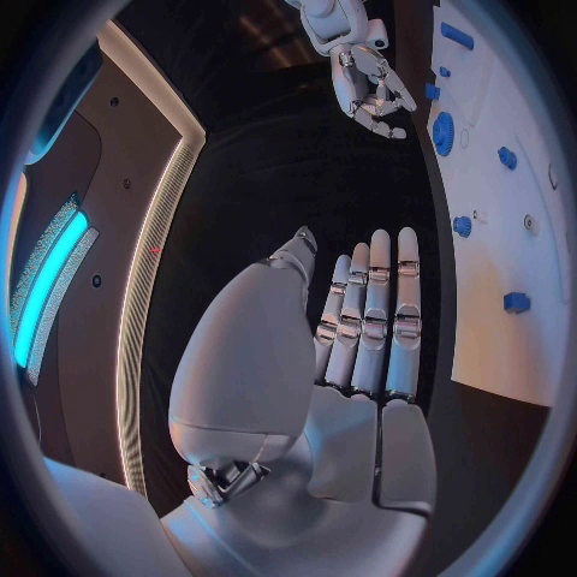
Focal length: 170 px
The 3D distance between the spot at [203, 195] and the spot at [161, 293] comes to 634 mm.
The distance from the camera to the spot at [162, 338] is 889 mm.
Of the spot at [350, 154] and the spot at [203, 195], the one in front from the camera's view is the spot at [350, 154].
Of the two, the spot at [421, 160] and the spot at [161, 293], the farther is the spot at [161, 293].
The camera depth at the spot at [165, 247] is 1048 mm.
Looking through the camera, the spot at [218, 140] is about 1067 mm away.
Measured point to point, the spot at [162, 338] and the spot at [421, 160] are 1701 mm apart.
